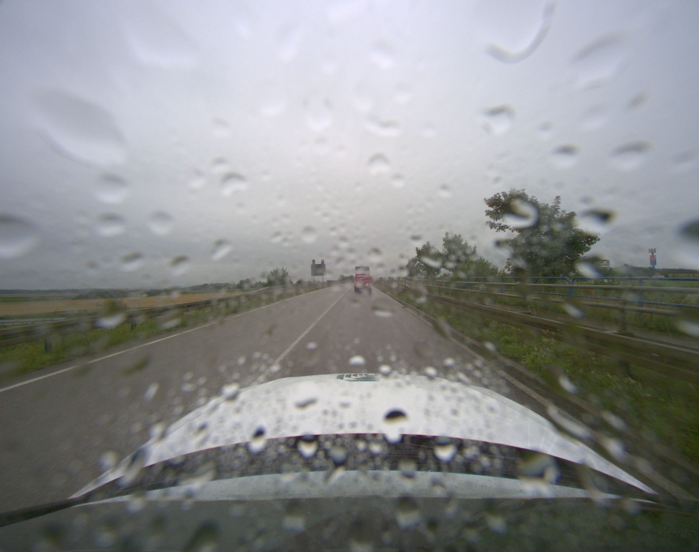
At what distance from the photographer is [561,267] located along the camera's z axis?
12.7 meters

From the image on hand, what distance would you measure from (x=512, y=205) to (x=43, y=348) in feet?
58.0

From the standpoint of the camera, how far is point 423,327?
303 inches

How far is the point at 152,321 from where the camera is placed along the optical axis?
8.51 meters

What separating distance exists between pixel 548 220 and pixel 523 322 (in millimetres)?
12010

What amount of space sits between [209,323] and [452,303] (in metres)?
8.19

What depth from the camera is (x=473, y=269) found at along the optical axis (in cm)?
2089

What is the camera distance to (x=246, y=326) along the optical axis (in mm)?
8146

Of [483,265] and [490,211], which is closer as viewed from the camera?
[490,211]

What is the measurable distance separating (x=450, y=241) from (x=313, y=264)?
32.1 m

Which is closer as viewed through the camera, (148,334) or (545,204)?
(148,334)

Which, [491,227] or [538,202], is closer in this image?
[538,202]

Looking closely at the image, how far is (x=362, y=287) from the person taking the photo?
27.0 m

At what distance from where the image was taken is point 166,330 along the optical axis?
7.76m

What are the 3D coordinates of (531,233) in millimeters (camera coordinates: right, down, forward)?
(9221, -2119, 13588)

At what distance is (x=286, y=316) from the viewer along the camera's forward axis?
10.4m

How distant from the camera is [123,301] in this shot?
37.7ft

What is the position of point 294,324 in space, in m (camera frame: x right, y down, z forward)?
(-1.95, 1.59, 8.49)

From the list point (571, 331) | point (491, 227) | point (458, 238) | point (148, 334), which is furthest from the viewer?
point (458, 238)

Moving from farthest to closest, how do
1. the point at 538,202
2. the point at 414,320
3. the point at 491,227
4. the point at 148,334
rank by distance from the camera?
the point at 491,227 → the point at 538,202 → the point at 414,320 → the point at 148,334

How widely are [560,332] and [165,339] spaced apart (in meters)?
8.28

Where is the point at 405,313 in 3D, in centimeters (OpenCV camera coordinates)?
(210, 158, 1061)

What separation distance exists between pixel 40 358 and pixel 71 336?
1.35 m
